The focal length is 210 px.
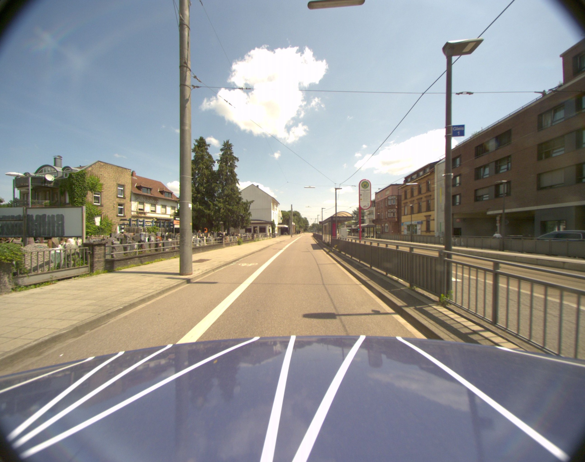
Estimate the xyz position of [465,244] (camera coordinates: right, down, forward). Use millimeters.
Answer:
(14275, 907, 17106)

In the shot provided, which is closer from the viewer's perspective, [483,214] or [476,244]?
[476,244]

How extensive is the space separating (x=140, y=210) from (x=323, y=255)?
37.9 meters

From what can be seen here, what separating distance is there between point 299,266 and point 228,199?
23.0 metres

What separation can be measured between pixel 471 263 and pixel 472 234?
93.4 feet

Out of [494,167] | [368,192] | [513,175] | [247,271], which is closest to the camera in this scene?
[247,271]

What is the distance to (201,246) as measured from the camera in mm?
16604

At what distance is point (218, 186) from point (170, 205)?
62.7 ft

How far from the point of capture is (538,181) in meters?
20.3

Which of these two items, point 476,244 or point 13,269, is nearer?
point 13,269

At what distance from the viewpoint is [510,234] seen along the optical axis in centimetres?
2678

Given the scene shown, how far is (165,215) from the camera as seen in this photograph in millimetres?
41393

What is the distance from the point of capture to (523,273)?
27.4 ft

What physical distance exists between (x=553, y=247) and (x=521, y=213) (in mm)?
22391

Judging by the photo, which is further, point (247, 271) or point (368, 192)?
point (368, 192)

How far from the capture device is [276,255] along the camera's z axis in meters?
14.1

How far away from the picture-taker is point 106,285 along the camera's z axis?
6.02 meters

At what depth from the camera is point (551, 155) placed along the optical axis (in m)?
19.4

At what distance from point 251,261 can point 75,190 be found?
33004mm

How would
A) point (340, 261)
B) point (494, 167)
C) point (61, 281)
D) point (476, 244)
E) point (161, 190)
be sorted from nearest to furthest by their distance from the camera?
point (61, 281)
point (340, 261)
point (476, 244)
point (494, 167)
point (161, 190)

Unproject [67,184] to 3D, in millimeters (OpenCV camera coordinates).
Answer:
(-31581, -6804, 28692)

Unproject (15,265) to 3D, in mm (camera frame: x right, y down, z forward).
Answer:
(-6251, 723, 4615)

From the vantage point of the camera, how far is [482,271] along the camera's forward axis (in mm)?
8999
